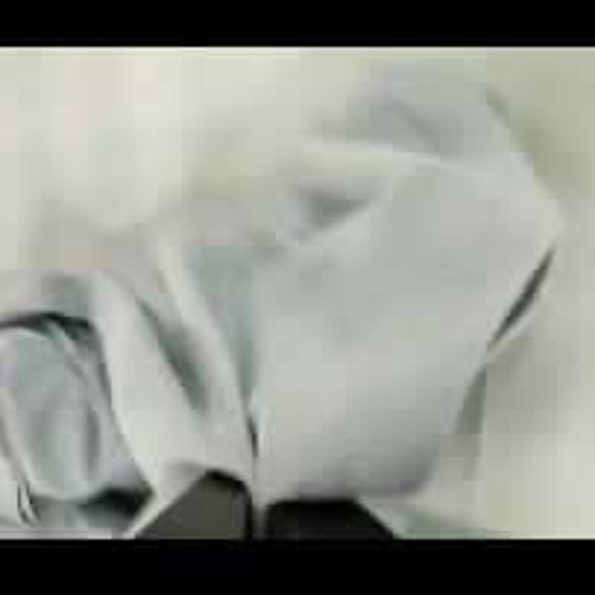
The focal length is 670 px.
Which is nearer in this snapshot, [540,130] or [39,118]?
[540,130]

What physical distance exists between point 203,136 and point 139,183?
0.06 m

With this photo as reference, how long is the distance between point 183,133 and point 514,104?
0.564 feet

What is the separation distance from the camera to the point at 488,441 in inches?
11.02

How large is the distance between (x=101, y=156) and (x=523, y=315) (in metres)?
0.26

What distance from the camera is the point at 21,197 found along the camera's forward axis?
0.46 metres

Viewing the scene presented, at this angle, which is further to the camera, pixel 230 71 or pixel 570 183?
pixel 230 71

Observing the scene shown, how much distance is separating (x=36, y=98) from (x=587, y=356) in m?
0.36

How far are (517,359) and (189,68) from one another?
0.713 feet

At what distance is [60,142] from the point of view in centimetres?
42.5

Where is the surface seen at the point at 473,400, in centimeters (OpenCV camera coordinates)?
(7.3, 4.3, 28.2)

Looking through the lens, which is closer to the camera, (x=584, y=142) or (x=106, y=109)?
(x=584, y=142)

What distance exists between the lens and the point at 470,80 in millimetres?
270

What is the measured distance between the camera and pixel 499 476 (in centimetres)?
27.9

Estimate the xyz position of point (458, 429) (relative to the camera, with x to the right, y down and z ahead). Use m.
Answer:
(0.068, 0.056, 0.287)

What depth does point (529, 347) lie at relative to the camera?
265 mm

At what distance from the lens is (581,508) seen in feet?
0.86

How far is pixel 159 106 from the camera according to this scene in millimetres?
363

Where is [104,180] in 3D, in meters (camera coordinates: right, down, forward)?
(-0.117, -0.071, 0.404)

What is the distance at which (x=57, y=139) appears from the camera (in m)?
0.43

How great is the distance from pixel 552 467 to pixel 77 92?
330 mm
